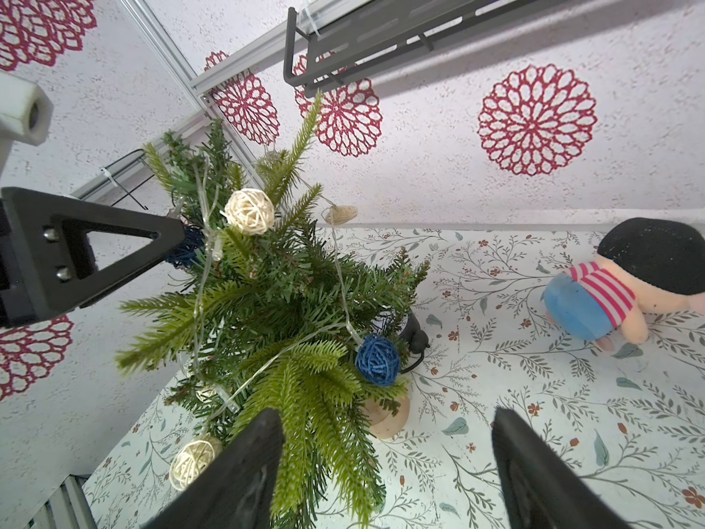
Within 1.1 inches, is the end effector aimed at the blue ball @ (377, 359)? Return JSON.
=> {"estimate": false}
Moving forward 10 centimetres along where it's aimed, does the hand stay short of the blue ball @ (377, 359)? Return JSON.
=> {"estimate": false}
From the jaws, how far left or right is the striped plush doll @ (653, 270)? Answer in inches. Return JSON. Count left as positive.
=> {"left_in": -11.6}
